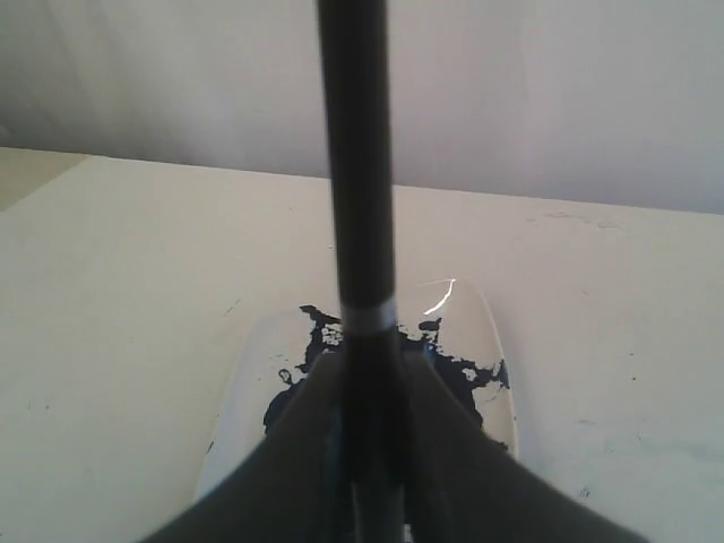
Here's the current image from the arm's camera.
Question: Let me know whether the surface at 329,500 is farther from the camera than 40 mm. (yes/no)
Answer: Yes

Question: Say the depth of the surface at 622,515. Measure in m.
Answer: 0.339 m

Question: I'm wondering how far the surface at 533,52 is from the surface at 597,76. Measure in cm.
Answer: 6.9 cm

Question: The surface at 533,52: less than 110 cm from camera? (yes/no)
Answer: Yes

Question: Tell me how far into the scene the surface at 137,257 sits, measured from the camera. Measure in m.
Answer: 0.772 m

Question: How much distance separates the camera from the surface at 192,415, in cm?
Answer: 50.2 cm

